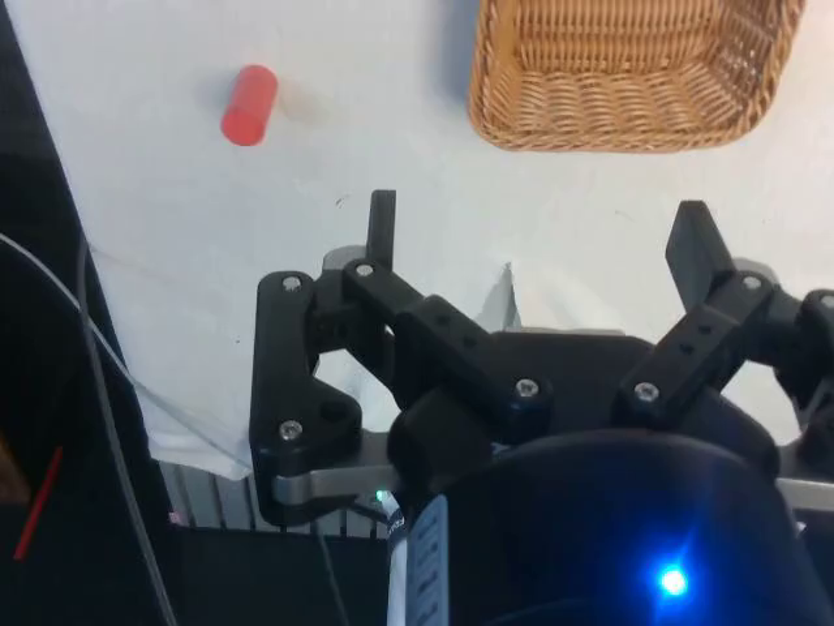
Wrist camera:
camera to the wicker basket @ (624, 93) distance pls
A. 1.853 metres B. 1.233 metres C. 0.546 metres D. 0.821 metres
C
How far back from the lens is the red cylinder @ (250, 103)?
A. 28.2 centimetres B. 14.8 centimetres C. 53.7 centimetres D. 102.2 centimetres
C
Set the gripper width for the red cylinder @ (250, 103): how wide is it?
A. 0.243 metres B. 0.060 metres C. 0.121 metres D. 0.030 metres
D
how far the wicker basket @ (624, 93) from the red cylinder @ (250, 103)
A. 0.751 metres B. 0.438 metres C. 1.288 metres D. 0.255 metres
D
